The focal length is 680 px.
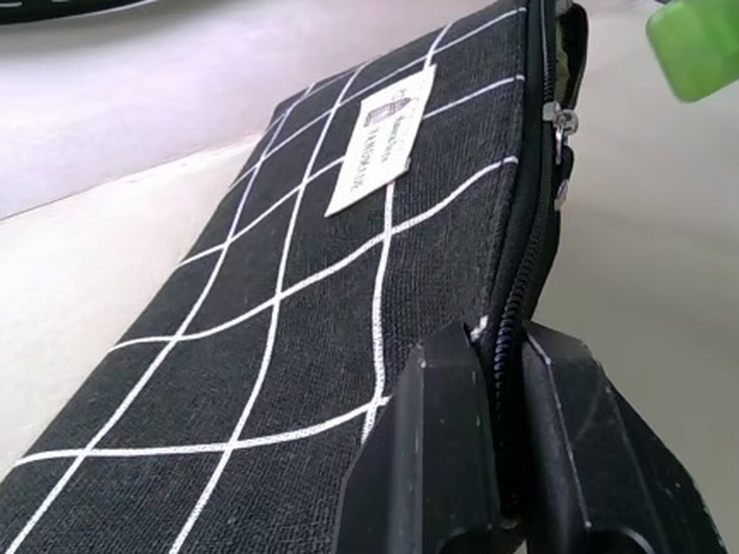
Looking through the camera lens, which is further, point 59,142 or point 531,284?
point 59,142

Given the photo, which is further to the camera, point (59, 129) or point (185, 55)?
point (185, 55)

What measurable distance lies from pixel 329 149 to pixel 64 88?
153 mm

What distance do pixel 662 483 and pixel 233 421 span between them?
9.2 centimetres

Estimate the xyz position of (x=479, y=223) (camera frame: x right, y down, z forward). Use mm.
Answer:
(20, -10, 121)

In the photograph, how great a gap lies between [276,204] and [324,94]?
57 mm

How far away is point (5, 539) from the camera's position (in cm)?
13.2

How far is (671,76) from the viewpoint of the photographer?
195 mm

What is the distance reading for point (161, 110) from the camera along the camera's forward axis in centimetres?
29.2

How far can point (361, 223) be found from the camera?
0.16m

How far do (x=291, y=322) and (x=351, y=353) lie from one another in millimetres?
25

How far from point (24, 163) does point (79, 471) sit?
14.3cm

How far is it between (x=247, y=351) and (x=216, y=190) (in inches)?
4.47

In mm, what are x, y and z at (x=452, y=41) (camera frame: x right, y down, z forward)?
(23, -64, 186)

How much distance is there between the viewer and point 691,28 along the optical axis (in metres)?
0.19

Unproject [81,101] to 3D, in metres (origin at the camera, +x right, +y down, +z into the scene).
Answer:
(-0.115, -0.070, 0.287)

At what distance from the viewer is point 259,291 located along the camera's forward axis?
167mm

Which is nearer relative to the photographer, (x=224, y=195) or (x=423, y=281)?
(x=423, y=281)

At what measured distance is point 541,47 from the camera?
148 mm

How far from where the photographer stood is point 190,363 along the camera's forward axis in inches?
6.21

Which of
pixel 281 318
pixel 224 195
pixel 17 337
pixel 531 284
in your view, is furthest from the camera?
pixel 224 195

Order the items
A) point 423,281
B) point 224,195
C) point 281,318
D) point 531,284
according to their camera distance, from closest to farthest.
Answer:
1. point 531,284
2. point 423,281
3. point 281,318
4. point 224,195

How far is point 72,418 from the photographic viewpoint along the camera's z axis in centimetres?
15.8
